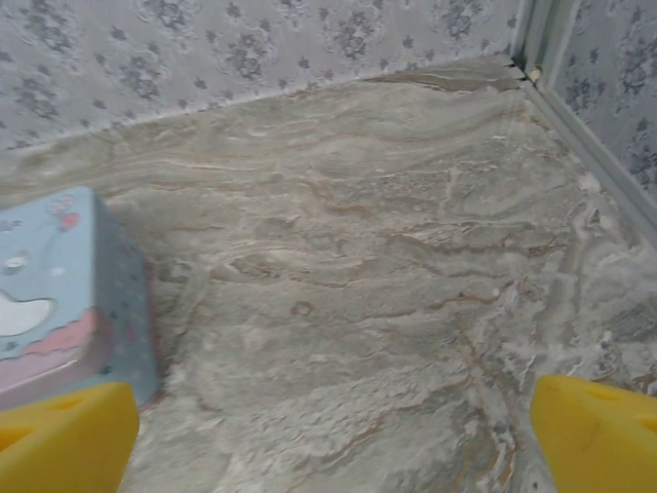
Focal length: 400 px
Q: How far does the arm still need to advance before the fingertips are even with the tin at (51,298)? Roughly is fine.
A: 10 centimetres.
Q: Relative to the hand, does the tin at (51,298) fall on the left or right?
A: Left.
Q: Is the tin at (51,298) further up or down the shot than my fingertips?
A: Up.
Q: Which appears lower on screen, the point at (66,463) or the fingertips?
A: The point at (66,463).
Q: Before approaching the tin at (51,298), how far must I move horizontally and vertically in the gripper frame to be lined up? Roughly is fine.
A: 14 centimetres left, 4 centimetres down.
